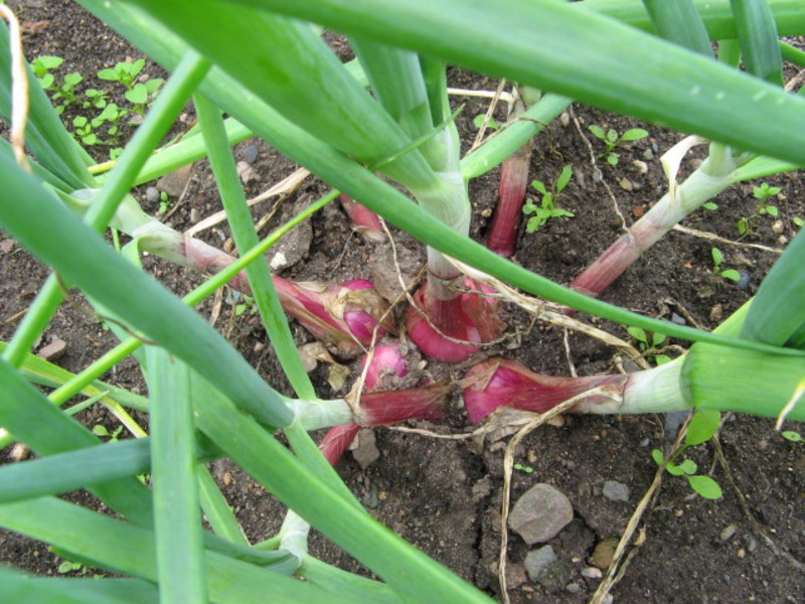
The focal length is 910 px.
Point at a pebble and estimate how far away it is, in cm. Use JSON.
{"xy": [540, 513], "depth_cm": 39.0}
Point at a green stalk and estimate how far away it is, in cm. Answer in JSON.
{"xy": [250, 241], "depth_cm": 31.4}
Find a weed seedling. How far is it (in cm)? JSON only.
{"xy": [690, 466], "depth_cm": 38.8}
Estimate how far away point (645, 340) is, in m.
0.413
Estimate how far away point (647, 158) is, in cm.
46.8
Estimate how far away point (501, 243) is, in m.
0.441
